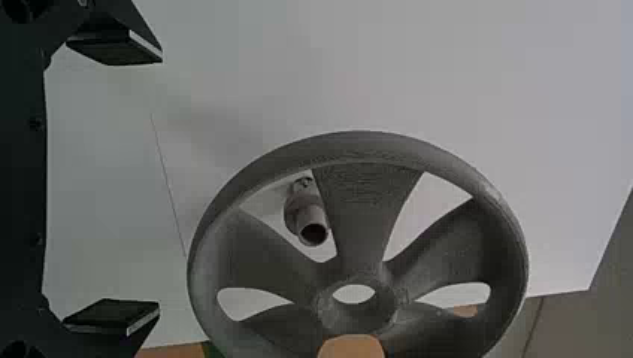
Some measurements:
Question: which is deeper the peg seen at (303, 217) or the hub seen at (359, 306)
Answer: the peg

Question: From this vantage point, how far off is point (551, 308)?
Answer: 1826 mm

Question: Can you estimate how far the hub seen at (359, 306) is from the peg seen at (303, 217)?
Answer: 127 mm

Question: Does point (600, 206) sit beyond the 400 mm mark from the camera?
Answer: yes

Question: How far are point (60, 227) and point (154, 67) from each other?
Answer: 283 mm

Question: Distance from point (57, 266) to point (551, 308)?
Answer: 2278 mm

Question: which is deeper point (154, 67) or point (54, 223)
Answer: point (54, 223)

